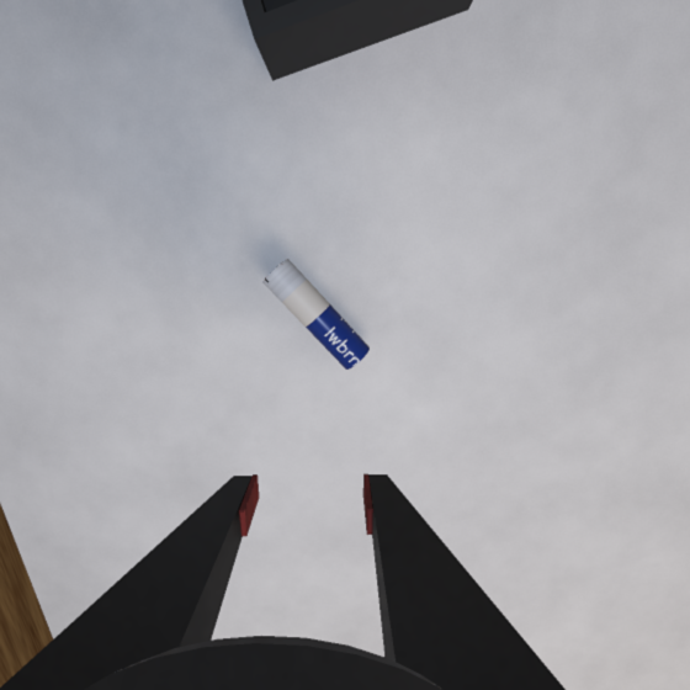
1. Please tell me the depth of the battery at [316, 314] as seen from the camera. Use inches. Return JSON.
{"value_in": 7.1}
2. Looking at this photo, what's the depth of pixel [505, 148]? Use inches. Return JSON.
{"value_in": 7.0}
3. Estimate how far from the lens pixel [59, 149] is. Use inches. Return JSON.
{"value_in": 7.0}
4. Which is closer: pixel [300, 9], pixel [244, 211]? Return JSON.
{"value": "pixel [300, 9]"}
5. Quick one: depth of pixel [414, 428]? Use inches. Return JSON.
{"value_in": 8.5}
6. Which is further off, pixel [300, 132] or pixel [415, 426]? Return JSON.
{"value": "pixel [415, 426]"}
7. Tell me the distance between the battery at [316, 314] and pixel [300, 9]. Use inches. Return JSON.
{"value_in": 4.8}
